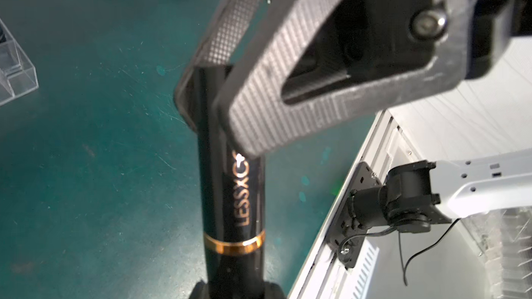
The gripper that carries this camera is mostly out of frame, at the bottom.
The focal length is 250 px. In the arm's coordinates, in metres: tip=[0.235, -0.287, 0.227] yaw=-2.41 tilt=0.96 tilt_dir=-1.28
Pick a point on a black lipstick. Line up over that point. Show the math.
Black lipstick: pixel (233, 205)
Where the gripper would land: (238, 297)
Error right in the image ≈ -0.016 m
Error up in the image ≈ 0.027 m
Image right, in the arm's axes = (cos(yaw), sin(yaw)) = (cos(-2.41), sin(-2.41)) = (-0.744, -0.668)
Image up, in the arm's axes = (-sin(yaw), cos(yaw)) = (0.668, -0.744)
Move = error right × image right + error up × image up = -0.016 × (-0.744, -0.668) + 0.027 × (0.668, -0.744) = (0.030, -0.009) m
Goal = tip + move = (0.235, -0.287) + (0.030, -0.009) = (0.265, -0.296) m
Distance to move = √(0.030² + (-0.009)²) = 0.031 m
Already lined up (within 0.02 m)? 0.031 ≥ 0.02, so no
